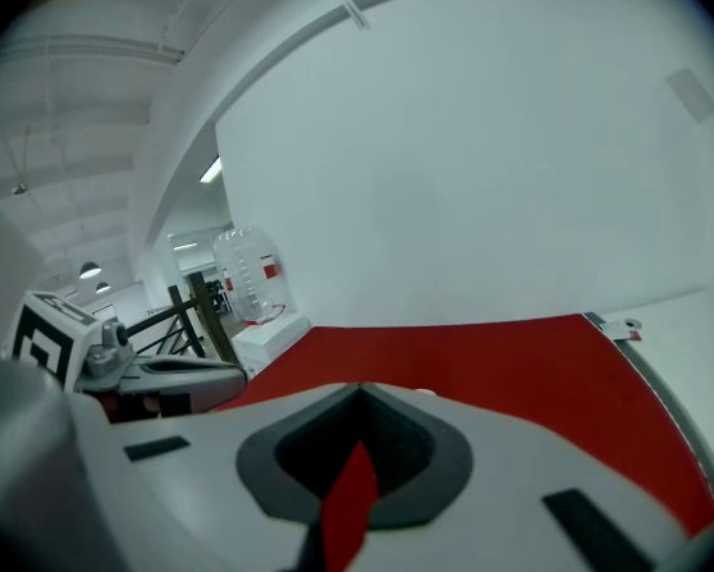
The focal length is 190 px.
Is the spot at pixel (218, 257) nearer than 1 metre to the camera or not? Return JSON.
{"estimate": true}
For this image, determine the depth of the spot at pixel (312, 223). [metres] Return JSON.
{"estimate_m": 0.769}
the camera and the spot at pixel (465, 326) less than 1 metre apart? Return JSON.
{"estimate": true}
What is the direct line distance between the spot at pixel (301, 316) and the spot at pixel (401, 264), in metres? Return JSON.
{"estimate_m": 0.546}
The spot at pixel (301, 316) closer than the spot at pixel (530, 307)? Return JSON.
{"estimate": false}
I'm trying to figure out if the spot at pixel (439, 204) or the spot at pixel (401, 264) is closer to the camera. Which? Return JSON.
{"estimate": "spot at pixel (439, 204)"}
